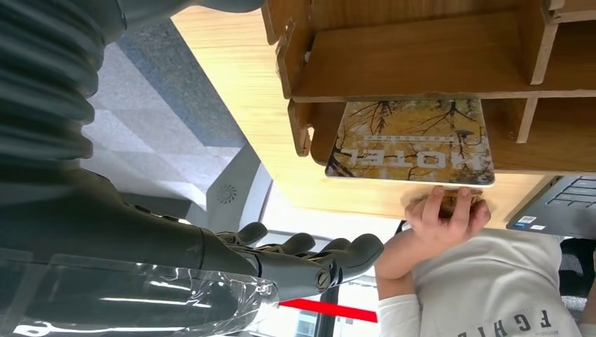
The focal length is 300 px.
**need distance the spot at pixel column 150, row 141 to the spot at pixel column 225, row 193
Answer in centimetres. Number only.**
130.2

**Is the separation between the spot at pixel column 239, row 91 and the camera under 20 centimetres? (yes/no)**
no

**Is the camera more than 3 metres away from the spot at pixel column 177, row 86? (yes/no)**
no

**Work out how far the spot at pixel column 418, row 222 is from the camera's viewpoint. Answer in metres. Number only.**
0.488

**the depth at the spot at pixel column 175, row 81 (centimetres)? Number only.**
167.3

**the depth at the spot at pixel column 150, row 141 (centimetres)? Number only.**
234.7

